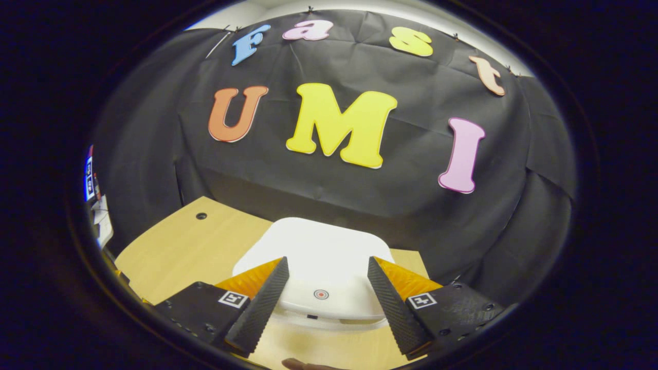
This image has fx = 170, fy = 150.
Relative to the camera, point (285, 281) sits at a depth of 13.2 cm.
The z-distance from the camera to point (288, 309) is 11.3 cm.
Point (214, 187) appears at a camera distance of 67.0 cm.
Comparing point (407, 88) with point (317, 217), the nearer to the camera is point (407, 88).
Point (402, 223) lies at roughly 57.1 cm from the camera.
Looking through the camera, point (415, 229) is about 57.3 cm away.
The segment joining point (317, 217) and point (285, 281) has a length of 50.3 cm.
